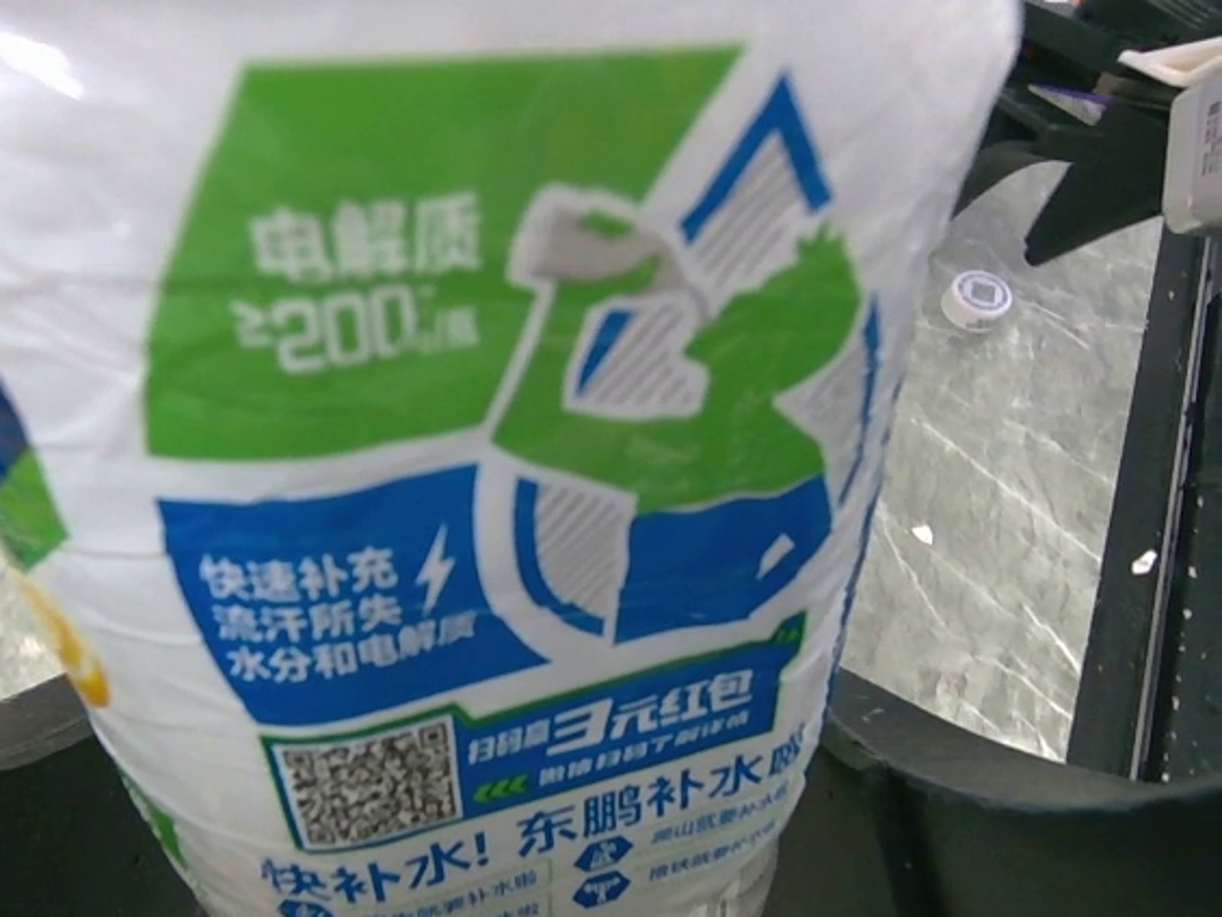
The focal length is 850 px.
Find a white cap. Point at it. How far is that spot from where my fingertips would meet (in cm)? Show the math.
Where the fingertips would meet: pixel (493, 599), depth ≈ 14.9 cm
White cap: pixel (978, 297), depth ≈ 41.2 cm
Forward = object depth - fingertip depth = 41.2 - 14.9 = 26.3 cm
Right of the fingertips ≈ 22.7 cm
Down from the fingertips ≈ -11.6 cm
Total distance = √(forward² + right² + down²) = √(26.3² + 22.7² + (-11.6)²) = 36.6 cm
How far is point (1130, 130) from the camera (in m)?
0.281
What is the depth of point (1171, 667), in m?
0.339
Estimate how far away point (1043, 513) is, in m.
0.369
